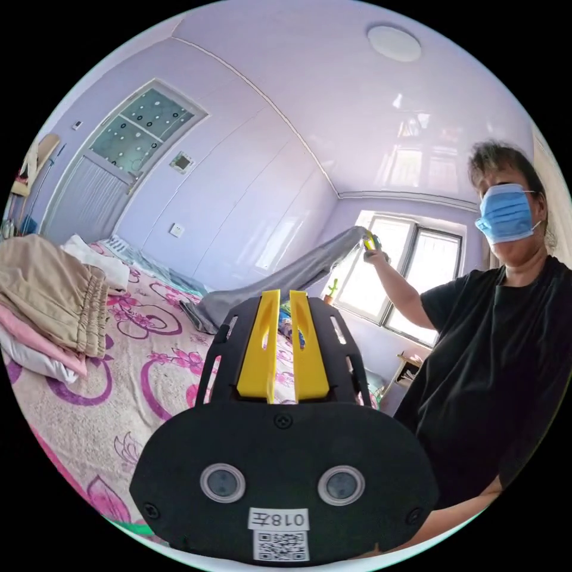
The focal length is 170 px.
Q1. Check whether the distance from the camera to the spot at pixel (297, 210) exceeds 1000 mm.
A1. Yes

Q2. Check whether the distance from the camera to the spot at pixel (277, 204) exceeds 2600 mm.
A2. No

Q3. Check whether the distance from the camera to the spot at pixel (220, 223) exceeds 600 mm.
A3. Yes

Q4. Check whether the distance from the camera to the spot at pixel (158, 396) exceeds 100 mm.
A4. Yes

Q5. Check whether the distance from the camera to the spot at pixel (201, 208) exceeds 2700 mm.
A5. No

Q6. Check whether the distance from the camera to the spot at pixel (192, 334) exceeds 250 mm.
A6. Yes

